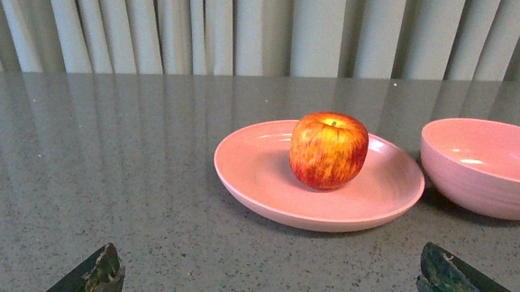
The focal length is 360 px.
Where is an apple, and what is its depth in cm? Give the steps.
Position in the image: (328, 147)
Endpoints: (289, 150), (367, 150)
Span in pixels = 367 - 289 = 78 px
Physical span: about 6.7 cm
Distance from the camera = focal length * physical span / span in pixels = 360 * 6.7 / 78 = 30.9 cm
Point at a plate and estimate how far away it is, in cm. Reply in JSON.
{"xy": [250, 159], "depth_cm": 38.1}
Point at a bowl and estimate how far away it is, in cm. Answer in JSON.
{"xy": [470, 154], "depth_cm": 37.3}
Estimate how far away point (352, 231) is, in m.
0.294
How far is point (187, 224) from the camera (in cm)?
29.9
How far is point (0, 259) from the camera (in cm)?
26.0
